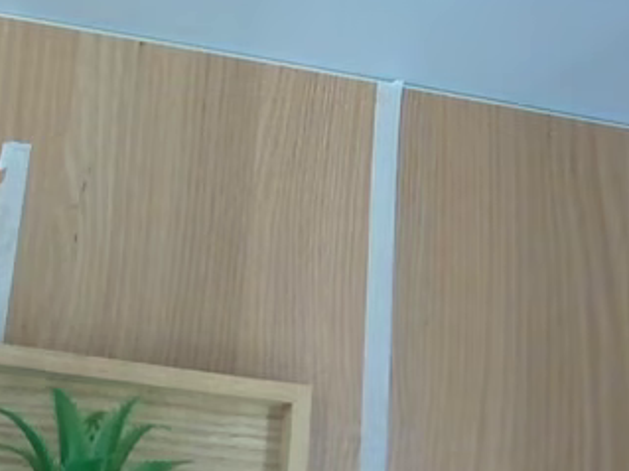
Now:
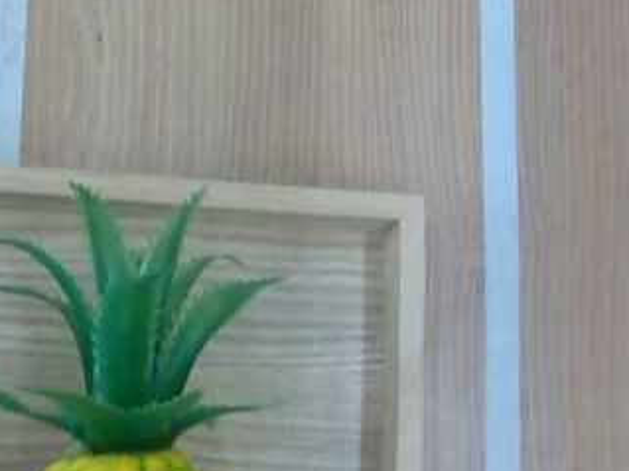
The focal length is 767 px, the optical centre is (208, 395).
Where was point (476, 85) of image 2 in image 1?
[362, 295]
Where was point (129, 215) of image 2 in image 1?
[88, 383]
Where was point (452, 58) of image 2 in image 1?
[345, 273]
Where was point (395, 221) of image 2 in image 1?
[289, 403]
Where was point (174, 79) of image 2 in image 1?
[131, 276]
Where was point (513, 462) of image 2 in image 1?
out of view
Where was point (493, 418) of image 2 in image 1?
out of view
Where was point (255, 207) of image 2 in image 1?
[184, 387]
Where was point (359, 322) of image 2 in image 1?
out of view
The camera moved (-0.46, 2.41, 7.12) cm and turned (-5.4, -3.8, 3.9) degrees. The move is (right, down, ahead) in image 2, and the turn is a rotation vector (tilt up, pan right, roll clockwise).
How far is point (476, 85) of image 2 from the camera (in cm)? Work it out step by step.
In image 1: (362, 295)
Lens distortion: small
With the camera's turn undone = (362, 295) rotated by (5.4, 3.8, -3.9) degrees = (409, 206)
Disparity in y = 206 - 85 = 121 px
Pixels from centre = 206 - 395 = -189 px
Depth = (focal length * move down - pixels from centre * move ahead) / disparity = (767 * 2.41 - (-189) * 7.12) / 121 = (1848.47 - (-1345.68)) / 121 = 3194.15 / 121 = 26.4 cm
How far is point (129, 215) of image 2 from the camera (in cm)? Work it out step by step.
In image 1: (88, 383)
Lens distortion: small
With the camera's turn undone = (88, 383) rotated by (5.4, 3.8, -3.9) degrees = (136, 317)
Disparity in y = 317 - 215 = 102 px
Pixels from centre = 317 - 395 = -78 px
Depth = (focal length * move down - pixels from centre * move ahead) / disparity = (767 * 2.41 - (-78) * 7.12) / 102 = (1848.47 - (-555.36)) / 102 = 2403.83 / 102 = 23.6 cm
